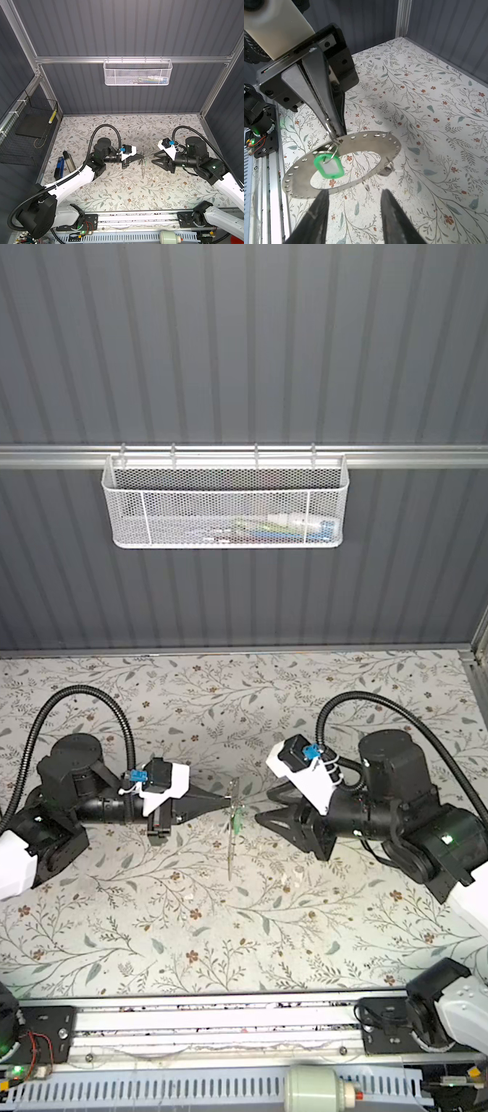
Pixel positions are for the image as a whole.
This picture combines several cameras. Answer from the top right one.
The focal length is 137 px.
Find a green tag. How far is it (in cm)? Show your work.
Pixel: (330, 167)
Opposite edges: (318, 171), (340, 161)
Size in the image = sqrt((340 - 318)**2 + (171 - 161)**2) = 24 px
Physical size ~ 2.0 cm
Distance = focal length * physical size / size in the image = 137 * 2.0 / 24 = 11.4 cm
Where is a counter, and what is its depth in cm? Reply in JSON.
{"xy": [462, 127], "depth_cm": 39.8}
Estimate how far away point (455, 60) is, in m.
0.590
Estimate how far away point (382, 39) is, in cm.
79.6
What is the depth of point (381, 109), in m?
0.476
